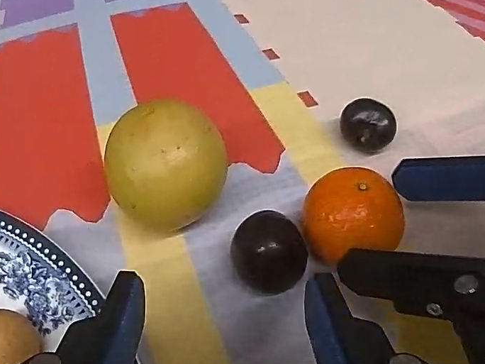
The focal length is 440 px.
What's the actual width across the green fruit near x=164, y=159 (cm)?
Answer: 4.7 centimetres.
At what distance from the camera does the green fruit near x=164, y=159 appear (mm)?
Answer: 151 millimetres.
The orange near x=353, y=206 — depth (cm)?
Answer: 14.8 centimetres.
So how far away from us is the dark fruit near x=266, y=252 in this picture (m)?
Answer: 0.147 metres.
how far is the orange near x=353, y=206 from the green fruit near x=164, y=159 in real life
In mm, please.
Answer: 68 millimetres.
